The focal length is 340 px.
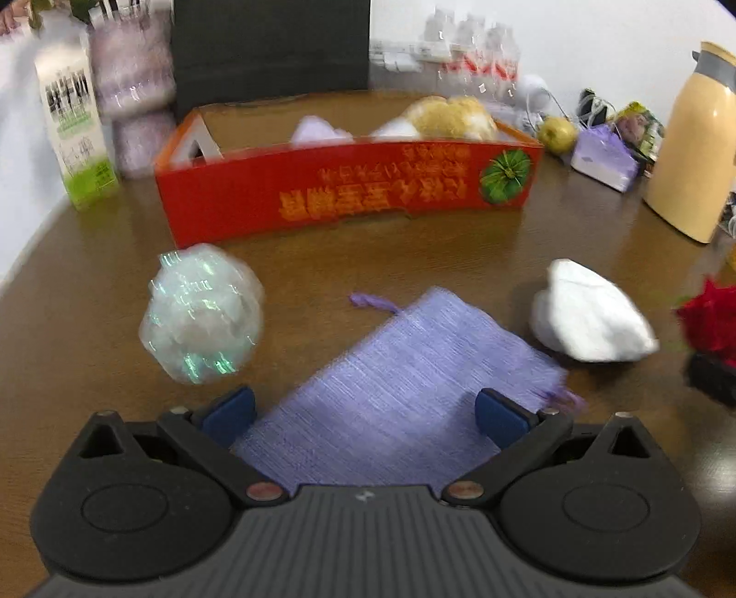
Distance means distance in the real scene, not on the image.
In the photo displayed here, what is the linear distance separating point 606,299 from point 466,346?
0.10 meters

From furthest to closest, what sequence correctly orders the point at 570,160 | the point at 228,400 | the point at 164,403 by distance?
1. the point at 570,160
2. the point at 164,403
3. the point at 228,400

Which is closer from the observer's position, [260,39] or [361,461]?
[361,461]

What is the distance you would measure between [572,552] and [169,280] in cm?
16.9

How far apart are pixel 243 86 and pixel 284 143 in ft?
0.33

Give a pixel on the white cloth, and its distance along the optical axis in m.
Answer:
(589, 323), 0.155 m

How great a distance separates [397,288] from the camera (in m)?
0.22

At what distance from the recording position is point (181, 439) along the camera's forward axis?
0.246 feet

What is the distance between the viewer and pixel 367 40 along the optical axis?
1.138ft

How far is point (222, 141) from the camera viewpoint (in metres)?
0.38

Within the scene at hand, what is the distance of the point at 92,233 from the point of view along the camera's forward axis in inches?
10.68

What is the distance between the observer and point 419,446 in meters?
0.13

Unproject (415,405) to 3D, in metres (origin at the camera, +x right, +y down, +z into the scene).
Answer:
(0.022, 0.044, 0.148)

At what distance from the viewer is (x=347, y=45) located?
34.8cm

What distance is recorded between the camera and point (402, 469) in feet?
0.41

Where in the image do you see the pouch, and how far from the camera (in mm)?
(405,395), 152 mm

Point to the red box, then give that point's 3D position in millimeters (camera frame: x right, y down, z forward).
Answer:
(340, 192), at (-19, -85, 247)

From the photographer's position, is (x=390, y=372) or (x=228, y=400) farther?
(x=390, y=372)

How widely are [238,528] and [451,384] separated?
126mm

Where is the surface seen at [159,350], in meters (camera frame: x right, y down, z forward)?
(-0.097, 0.021, 0.140)
